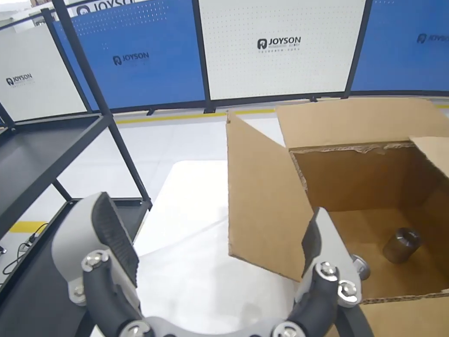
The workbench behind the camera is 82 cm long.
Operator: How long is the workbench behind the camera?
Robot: 82 cm
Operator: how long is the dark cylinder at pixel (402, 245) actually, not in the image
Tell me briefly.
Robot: Around 0.063 m long.
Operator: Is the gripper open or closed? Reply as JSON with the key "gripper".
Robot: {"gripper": "open"}
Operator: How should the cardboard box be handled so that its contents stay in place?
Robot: Keep it upright and support it from below, since its top flaps are unfolded.
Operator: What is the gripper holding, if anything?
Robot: Nothing
